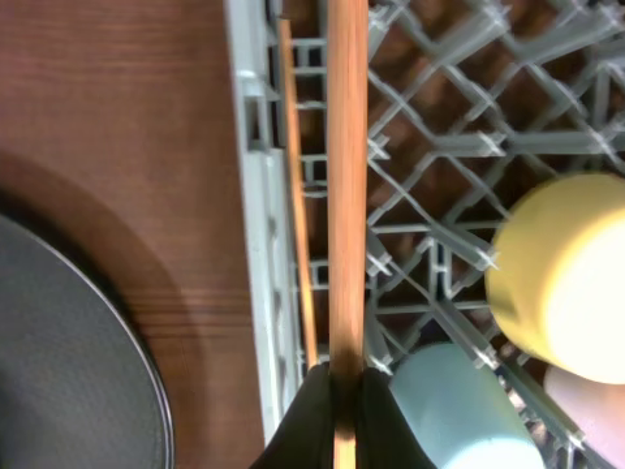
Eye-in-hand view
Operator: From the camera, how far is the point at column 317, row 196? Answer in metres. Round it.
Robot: Approx. 0.27 m.
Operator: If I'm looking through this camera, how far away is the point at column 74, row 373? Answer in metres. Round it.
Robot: Approx. 0.30 m.
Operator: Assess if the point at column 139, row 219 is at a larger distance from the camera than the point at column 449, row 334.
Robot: Yes.
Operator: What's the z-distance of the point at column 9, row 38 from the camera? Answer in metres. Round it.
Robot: Approx. 0.26 m.
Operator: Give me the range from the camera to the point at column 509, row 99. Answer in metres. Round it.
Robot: Approx. 0.26 m.
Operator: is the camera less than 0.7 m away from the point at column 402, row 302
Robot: Yes.
